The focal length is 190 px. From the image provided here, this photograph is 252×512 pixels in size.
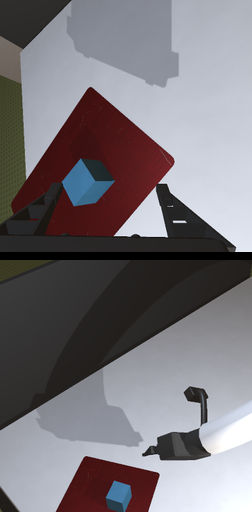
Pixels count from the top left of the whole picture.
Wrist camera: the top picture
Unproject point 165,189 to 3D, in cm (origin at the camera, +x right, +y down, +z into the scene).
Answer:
(3.1, 5.0, 15.2)

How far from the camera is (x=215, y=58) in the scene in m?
0.269

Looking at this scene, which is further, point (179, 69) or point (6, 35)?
point (6, 35)

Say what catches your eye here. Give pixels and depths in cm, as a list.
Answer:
- block [87,182]: 27.1 cm

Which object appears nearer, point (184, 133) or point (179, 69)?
point (184, 133)

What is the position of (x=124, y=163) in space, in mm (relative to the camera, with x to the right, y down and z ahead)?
(-2, 60, 303)

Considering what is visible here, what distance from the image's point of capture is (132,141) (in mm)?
305

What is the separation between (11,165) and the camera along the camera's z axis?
170.4cm

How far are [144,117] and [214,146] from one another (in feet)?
0.358

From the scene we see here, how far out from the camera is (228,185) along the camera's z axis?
0.749 feet

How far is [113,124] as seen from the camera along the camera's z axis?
0.333 meters

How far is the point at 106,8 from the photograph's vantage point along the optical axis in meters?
0.415

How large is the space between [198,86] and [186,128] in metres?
0.061

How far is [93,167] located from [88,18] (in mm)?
348

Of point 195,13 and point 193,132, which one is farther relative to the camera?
point 195,13

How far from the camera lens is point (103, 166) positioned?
32.1cm

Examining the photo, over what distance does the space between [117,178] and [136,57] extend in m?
0.212

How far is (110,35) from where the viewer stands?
0.389 m
